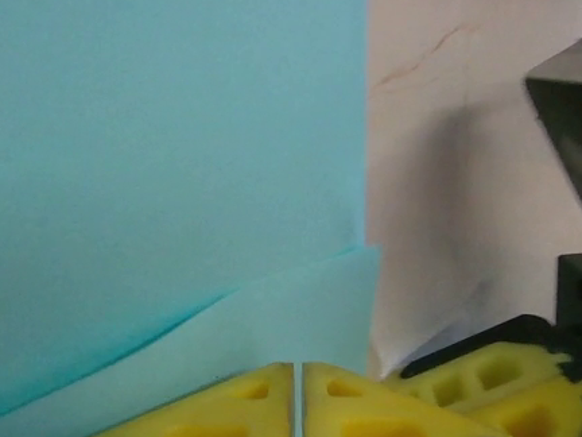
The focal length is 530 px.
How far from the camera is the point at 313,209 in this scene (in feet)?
0.356

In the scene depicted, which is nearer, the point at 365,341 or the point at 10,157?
the point at 10,157

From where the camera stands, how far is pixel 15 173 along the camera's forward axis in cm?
6.8

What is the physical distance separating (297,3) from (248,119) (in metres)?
0.023

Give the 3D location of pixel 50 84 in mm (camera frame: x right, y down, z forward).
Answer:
(-32, -18, 69)

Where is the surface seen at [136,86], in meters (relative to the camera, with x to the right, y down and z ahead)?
(-0.023, -0.019, 0.077)

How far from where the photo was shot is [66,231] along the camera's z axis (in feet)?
0.245

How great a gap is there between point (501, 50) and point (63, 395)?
0.139m

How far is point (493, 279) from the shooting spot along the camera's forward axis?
175 millimetres

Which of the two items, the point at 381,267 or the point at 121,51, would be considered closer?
the point at 121,51

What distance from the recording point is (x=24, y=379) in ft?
0.245

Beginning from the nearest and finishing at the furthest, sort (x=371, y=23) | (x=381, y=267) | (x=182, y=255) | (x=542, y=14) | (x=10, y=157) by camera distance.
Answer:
(x=10, y=157) → (x=182, y=255) → (x=371, y=23) → (x=381, y=267) → (x=542, y=14)

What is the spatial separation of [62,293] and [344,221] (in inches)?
2.39

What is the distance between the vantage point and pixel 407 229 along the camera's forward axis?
0.134 meters

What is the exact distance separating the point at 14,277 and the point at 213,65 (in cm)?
4.3

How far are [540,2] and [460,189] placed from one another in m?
0.068

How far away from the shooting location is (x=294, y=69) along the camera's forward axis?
97 millimetres

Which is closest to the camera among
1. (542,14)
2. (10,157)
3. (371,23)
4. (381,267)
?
(10,157)

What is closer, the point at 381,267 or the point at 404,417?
the point at 404,417

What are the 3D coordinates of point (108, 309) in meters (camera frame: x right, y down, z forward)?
(-0.028, 0.014, 0.082)

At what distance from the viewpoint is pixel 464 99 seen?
0.140 m

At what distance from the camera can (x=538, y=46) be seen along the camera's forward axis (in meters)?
0.165
